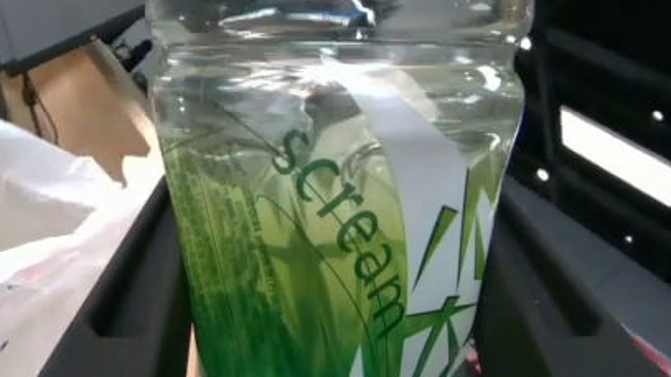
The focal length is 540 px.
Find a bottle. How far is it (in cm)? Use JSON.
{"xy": [365, 116], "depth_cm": 7.6}
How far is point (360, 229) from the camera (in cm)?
7.9
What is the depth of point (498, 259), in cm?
9.1
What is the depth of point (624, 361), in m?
0.072
